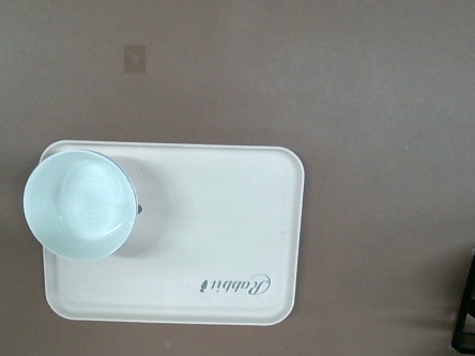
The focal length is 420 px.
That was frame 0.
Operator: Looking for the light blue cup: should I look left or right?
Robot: left
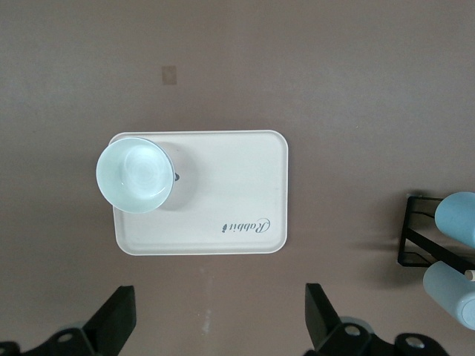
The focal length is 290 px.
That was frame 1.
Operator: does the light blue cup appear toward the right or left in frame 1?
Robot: left
